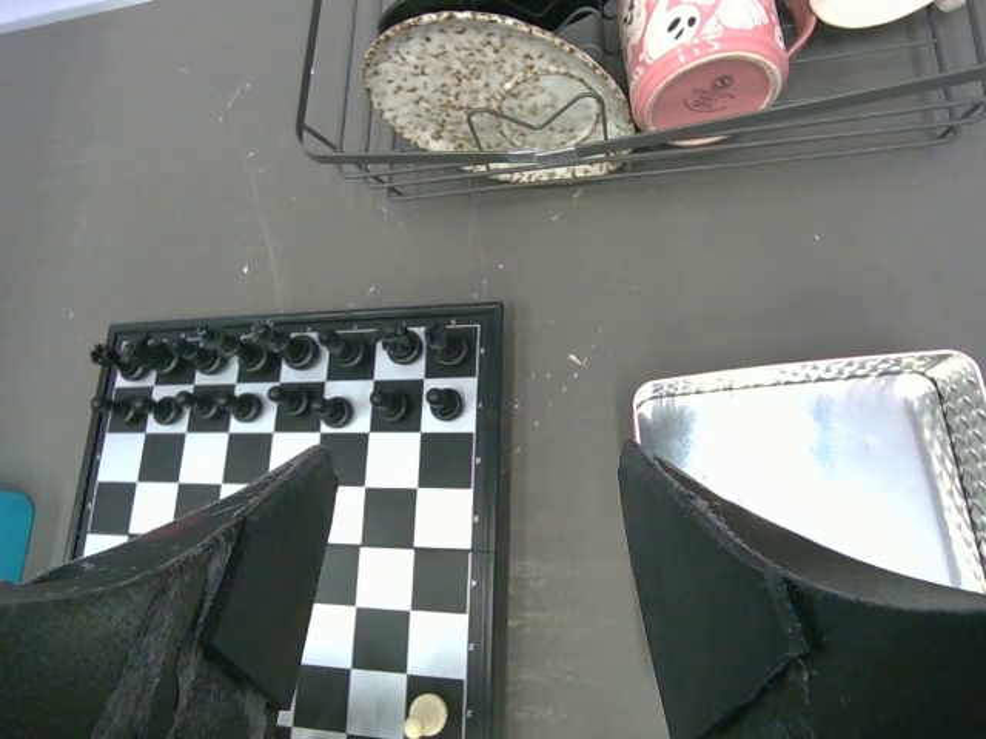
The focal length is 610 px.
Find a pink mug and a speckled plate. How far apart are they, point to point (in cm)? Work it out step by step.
Pink mug: pixel (706, 60), depth ≈ 31.3 cm
Speckled plate: pixel (436, 68), depth ≈ 35.6 cm
Difference across the image ≈ 14.6 cm
Depth difference = 35.6 − 31.3 = 4.3 cm
Straight-line distance = √(difference across the image² + depth difference²) = √(14.6² + 4.3²) = 15.2 cm
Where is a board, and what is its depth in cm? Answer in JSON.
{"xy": [409, 619], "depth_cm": 35.8}
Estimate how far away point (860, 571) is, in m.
0.076
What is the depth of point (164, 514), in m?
0.415
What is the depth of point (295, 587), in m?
0.116
